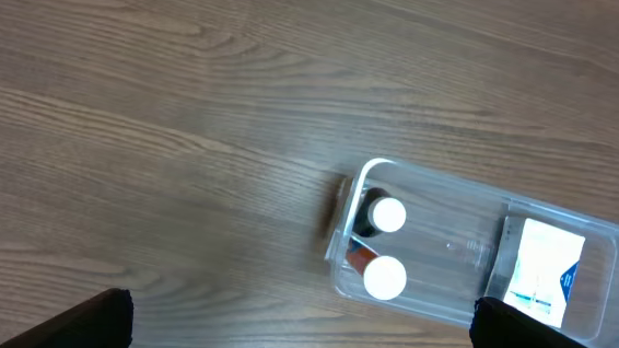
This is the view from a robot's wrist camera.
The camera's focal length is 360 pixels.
1. Would you say the container at pixel (444,244) is left or right of the gripper?
Right
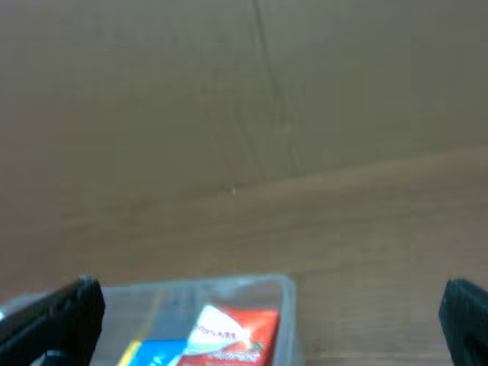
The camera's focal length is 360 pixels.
2. Would you say the container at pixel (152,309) is left or right of the gripper?
Left
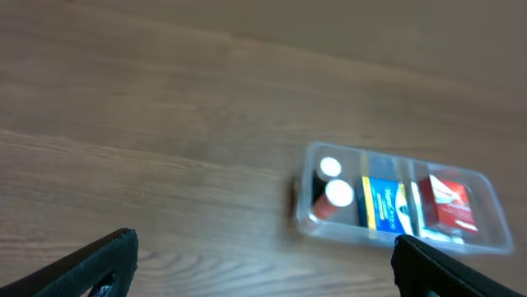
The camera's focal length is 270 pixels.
3. Would you say the container at pixel (365,163) is left or right of the gripper?
Right
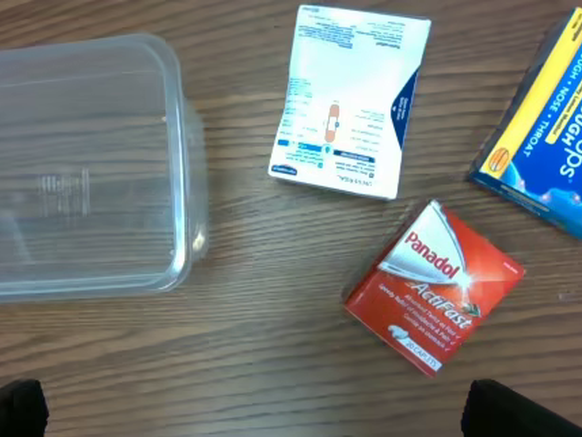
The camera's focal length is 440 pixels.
4. Would you say the container at pixel (12,171) is left or right of the gripper?
Left
